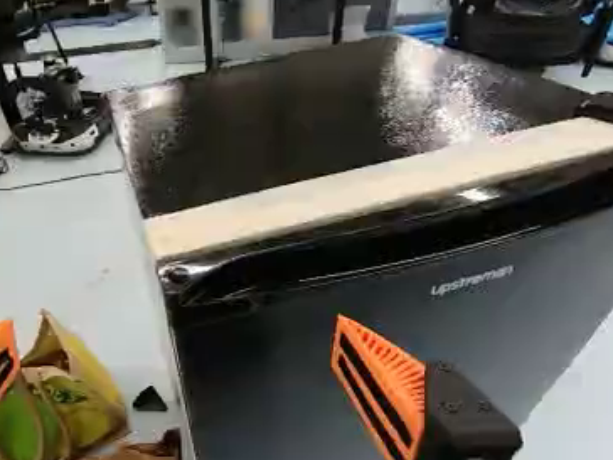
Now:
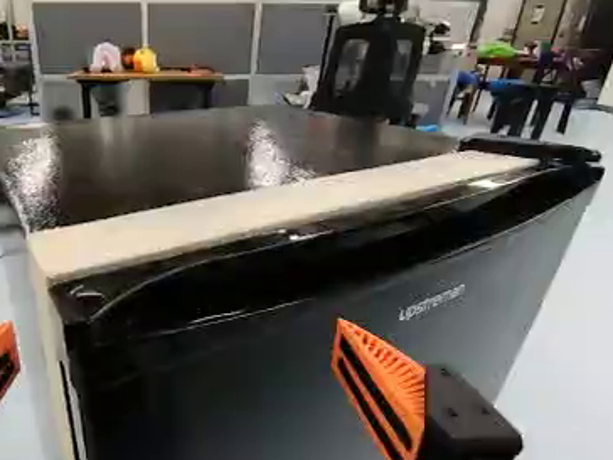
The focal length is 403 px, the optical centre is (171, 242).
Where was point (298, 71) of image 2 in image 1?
out of view
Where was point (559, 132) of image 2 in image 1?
out of view
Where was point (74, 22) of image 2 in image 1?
out of view
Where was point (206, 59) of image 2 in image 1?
out of view
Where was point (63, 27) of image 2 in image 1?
out of view
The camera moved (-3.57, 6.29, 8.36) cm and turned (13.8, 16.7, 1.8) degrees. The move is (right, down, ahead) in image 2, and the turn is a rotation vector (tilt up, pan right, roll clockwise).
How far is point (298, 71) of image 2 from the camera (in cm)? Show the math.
Match in image 1: out of view, so can't triangulate
Estimated depth: about 321.0 cm
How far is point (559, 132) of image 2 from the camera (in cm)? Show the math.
Match in image 1: out of view, so can't triangulate
Estimated depth: about 443.5 cm
